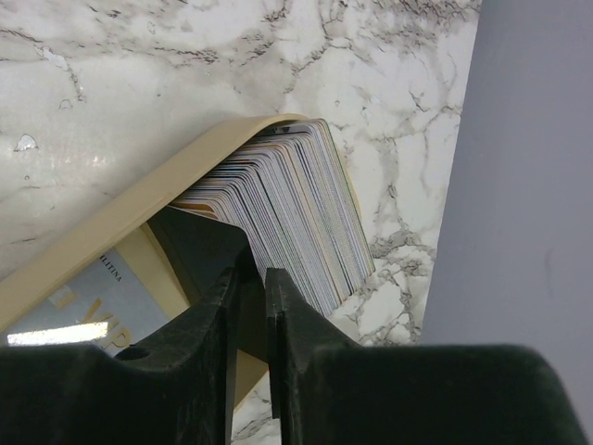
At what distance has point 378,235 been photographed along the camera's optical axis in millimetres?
308

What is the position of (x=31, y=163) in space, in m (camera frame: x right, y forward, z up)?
(-0.101, 0.146, 0.022)

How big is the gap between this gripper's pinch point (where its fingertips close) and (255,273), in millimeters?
4

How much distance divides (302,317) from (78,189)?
0.12 meters

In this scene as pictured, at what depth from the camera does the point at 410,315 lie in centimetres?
36.2

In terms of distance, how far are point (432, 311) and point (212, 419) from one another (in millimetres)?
371

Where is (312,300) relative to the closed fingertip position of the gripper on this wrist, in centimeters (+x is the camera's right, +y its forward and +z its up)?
(2.2, 2.7, -1.5)

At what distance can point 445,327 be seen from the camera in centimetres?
39.6

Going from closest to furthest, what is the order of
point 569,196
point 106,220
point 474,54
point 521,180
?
point 106,220
point 569,196
point 521,180
point 474,54

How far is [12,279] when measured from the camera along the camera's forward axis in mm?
142

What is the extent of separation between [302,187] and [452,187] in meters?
0.28

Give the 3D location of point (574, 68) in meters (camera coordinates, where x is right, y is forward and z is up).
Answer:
(0.221, 0.332, 0.123)

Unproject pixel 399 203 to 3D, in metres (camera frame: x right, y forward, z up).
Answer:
(0.080, 0.321, 0.015)

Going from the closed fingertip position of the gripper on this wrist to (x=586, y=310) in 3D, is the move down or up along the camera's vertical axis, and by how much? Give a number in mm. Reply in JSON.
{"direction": "down", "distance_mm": 48}

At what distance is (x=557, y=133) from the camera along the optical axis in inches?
13.29

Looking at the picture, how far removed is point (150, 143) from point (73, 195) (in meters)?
0.04

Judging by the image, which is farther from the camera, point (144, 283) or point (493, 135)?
point (493, 135)

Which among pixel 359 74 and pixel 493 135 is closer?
pixel 359 74

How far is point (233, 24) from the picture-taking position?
195mm

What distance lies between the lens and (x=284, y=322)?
0.09 meters

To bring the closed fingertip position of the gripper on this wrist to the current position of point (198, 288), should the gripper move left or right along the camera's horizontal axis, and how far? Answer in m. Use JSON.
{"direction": "left", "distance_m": 0.029}

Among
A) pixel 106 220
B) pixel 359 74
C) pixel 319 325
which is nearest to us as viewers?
pixel 319 325

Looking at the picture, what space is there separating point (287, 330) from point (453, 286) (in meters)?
0.34

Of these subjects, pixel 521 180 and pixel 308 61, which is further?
pixel 521 180

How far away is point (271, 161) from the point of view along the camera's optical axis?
149 millimetres

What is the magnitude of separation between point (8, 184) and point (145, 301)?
7.4 cm

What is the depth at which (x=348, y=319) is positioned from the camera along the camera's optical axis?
301 millimetres
